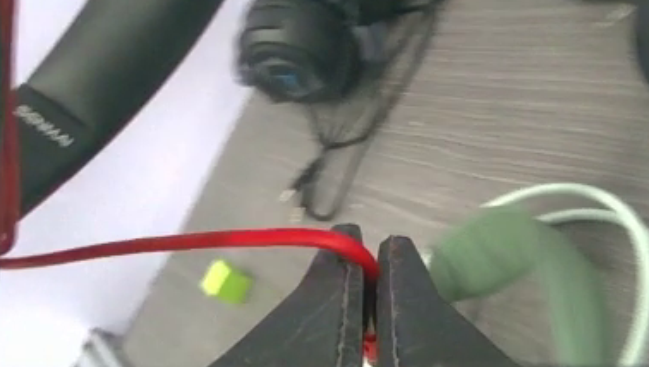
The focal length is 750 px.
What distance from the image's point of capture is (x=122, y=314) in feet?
2.775

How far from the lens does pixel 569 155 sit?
0.402m

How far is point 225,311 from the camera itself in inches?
24.72

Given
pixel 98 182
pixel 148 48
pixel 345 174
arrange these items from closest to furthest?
pixel 148 48
pixel 345 174
pixel 98 182

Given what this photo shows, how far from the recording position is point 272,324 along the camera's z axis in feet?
0.319

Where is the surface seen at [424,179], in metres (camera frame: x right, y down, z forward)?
(0.068, -0.003, 0.493)

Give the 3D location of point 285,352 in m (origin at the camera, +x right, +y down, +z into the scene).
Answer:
(-0.004, 0.020, 0.087)

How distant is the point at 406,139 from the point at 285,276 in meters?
0.144

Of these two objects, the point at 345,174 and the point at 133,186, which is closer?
the point at 345,174

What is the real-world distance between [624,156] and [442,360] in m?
0.323

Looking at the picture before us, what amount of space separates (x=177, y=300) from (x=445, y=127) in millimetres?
337

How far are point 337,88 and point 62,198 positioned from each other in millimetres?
354

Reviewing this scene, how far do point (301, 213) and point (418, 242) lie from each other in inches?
5.84

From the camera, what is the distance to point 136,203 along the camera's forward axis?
2.718ft

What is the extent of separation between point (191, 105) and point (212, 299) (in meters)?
0.263

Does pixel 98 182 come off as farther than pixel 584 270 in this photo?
Yes

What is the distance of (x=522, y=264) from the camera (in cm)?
38.8

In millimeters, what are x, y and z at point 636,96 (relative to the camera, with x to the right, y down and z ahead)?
(167, -46, 382)

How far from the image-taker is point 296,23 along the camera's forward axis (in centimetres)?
56.1

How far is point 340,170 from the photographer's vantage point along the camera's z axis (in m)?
0.578

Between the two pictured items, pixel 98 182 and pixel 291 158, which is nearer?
pixel 291 158

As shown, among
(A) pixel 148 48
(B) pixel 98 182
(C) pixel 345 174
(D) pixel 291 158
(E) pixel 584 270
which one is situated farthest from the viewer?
(B) pixel 98 182

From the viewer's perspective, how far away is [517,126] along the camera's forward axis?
0.445m
